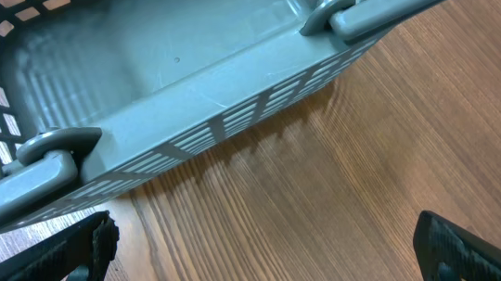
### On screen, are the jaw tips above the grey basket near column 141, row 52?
no

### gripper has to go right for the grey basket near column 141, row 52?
no

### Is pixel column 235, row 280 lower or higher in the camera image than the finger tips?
lower

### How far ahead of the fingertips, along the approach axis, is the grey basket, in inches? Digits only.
12

